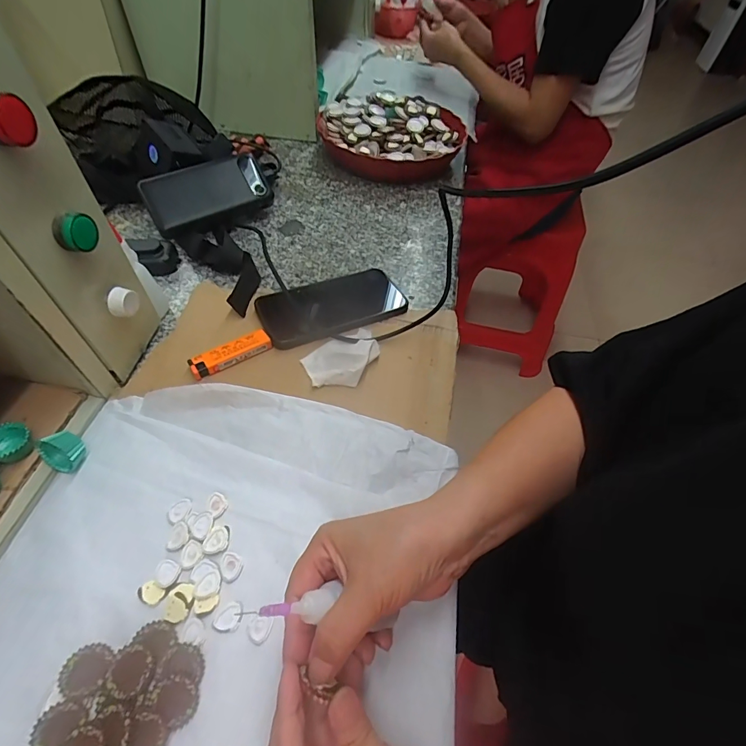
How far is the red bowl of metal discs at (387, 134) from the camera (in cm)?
70.8
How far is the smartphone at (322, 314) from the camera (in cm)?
47.4
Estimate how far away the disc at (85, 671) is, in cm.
25.1
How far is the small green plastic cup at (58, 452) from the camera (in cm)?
32.7
